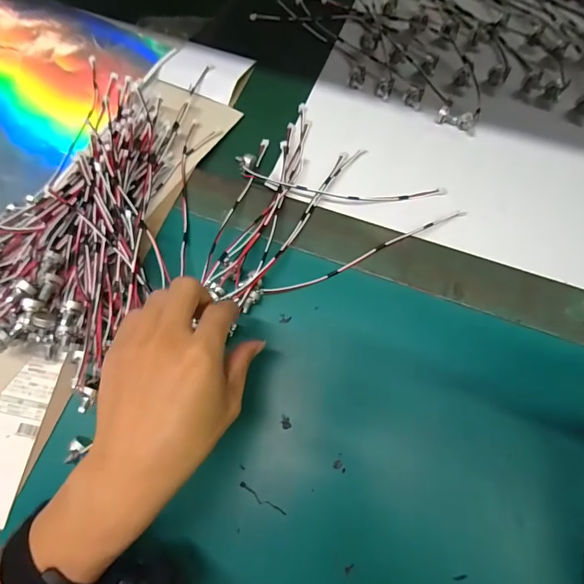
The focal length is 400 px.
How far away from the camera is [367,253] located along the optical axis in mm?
359

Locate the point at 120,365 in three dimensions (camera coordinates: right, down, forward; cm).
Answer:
(-9.8, 4.2, 23.0)

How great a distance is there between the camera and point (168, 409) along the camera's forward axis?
216 mm

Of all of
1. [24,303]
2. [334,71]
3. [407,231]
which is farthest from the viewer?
[334,71]

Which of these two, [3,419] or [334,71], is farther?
[334,71]

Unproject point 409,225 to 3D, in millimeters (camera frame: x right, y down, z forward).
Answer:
(108, -61, 368)

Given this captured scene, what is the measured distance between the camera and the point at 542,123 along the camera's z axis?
0.407 m

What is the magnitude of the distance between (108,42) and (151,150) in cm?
18.2

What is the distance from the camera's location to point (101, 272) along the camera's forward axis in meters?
0.335

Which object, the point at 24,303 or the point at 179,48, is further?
the point at 179,48

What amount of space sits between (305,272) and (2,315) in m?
0.250

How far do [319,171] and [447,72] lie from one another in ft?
0.604

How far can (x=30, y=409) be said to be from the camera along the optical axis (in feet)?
1.106

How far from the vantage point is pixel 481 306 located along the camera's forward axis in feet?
1.120

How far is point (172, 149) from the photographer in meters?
0.398

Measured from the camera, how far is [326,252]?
36.6 cm

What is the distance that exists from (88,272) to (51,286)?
0.097 feet

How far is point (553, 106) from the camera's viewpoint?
41.3cm

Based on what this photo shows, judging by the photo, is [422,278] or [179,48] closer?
[422,278]

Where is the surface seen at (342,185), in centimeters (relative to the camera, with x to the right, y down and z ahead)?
(4.9, -10.3, 38.9)

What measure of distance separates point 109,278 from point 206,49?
298mm

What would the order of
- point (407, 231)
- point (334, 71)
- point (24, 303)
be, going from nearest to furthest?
point (24, 303)
point (407, 231)
point (334, 71)

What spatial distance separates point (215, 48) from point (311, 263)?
0.288 metres
